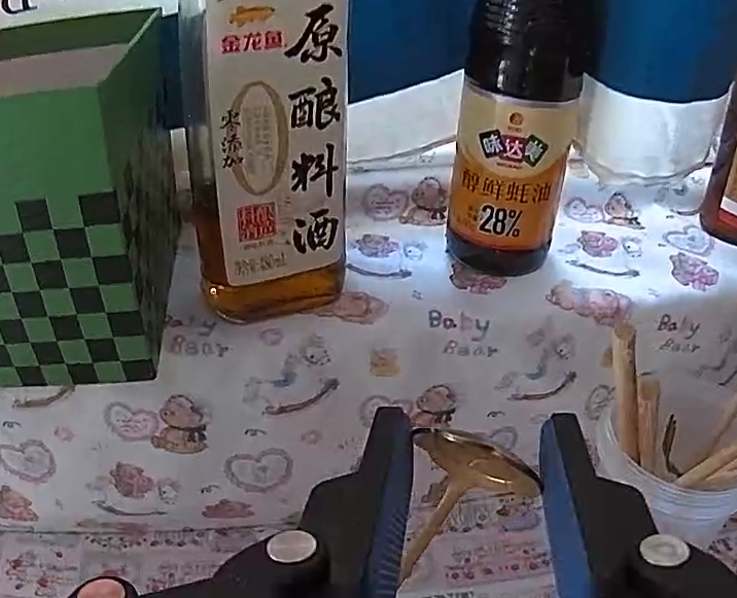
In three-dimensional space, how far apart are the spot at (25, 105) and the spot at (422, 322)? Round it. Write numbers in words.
Eight inches
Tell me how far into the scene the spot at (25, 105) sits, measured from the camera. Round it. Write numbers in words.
Seven inches
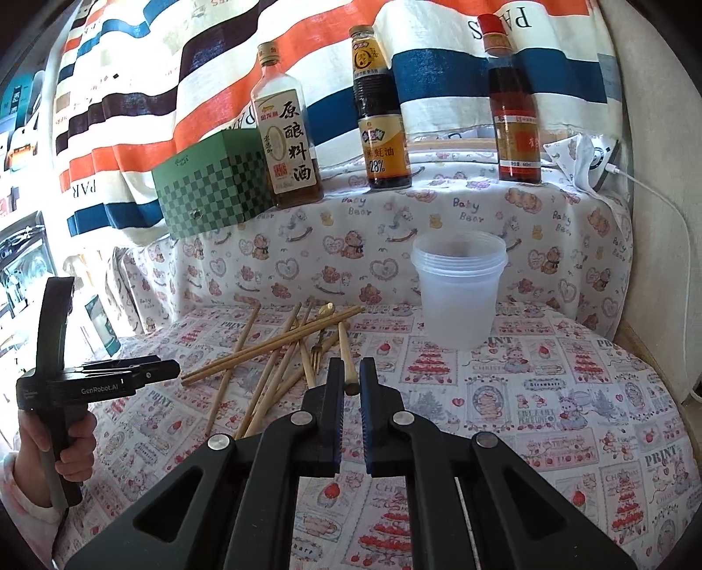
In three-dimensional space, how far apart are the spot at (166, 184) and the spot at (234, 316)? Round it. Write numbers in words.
Ten inches
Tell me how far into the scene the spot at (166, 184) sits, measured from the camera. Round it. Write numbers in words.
Thirteen inches
